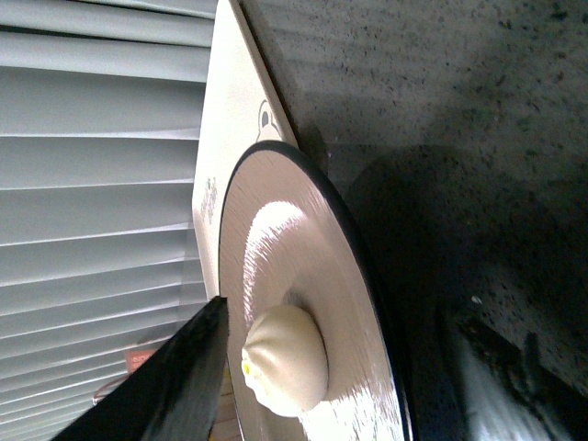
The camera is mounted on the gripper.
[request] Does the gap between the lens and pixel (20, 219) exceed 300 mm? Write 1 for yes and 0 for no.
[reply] 1
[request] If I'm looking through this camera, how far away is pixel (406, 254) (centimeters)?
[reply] 16.5
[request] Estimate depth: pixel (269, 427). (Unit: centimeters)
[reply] 25.1
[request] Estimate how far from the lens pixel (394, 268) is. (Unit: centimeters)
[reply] 17.4
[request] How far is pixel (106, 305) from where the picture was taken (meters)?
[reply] 1.007
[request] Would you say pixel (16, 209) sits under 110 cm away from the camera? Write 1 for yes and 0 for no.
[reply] 1
